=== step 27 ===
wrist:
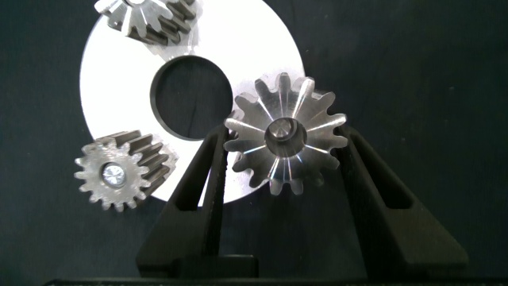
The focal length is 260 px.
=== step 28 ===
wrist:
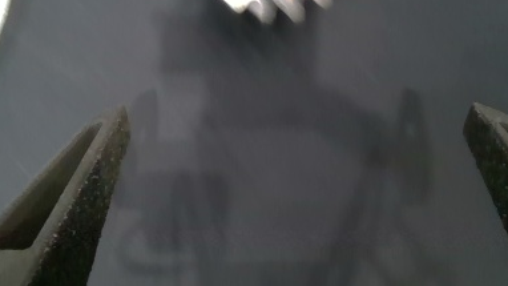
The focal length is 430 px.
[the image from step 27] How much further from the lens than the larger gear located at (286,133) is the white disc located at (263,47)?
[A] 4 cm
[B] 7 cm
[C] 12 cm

A

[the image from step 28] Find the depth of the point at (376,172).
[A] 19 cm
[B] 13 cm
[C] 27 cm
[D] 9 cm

A

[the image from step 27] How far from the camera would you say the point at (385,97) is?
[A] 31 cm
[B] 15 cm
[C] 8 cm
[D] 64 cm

B

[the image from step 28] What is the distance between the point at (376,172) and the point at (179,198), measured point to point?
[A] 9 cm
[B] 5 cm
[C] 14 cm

A

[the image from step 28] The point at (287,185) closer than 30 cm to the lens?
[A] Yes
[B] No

A

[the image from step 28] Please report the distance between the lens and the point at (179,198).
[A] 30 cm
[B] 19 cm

B

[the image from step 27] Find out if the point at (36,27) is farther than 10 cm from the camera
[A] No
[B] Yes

B

